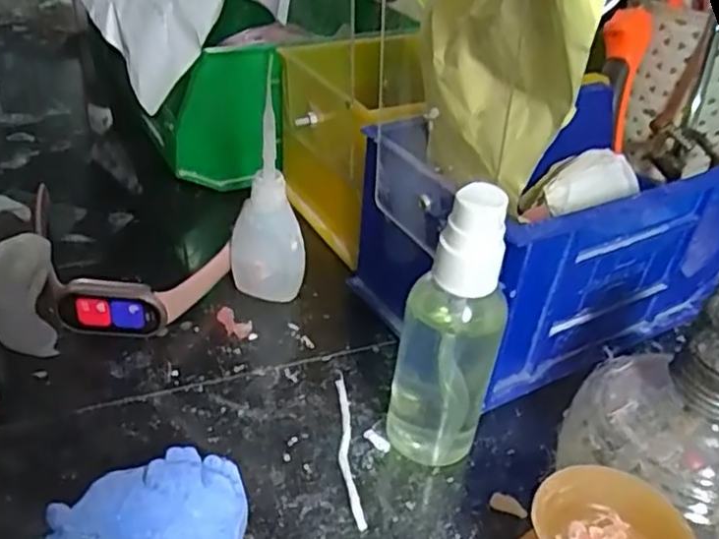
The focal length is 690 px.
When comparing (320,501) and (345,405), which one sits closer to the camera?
(320,501)

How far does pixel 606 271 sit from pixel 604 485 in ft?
0.338

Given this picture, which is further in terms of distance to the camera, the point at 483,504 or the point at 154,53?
the point at 154,53

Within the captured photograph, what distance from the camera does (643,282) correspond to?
313 mm

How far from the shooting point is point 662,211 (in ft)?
0.938

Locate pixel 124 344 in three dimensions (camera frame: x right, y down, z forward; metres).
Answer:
(-0.104, 0.033, 0.302)

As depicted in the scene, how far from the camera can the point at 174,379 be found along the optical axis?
0.955ft

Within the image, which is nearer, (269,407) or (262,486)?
(262,486)

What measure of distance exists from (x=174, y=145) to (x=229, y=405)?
0.169m

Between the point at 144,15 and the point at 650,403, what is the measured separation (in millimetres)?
242

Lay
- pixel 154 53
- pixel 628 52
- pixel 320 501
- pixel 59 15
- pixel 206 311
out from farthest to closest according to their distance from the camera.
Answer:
pixel 59 15 > pixel 628 52 > pixel 206 311 > pixel 154 53 > pixel 320 501

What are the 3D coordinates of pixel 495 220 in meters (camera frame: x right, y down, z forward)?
(0.041, -0.015, 0.212)

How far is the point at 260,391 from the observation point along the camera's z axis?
290mm

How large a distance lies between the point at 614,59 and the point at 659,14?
35 millimetres

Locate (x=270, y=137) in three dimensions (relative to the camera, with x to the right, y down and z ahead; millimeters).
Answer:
(-39, -58, 301)

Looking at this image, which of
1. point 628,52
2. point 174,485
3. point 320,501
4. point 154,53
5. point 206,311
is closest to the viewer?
point 174,485

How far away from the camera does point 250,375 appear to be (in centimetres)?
29.6

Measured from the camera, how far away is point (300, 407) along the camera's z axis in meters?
0.284

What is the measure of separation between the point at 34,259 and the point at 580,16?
9.66 inches

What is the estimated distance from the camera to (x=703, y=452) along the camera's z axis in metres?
0.219

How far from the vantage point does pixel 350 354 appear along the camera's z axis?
0.314 meters

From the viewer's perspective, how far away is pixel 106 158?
62.2 cm

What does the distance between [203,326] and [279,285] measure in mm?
42
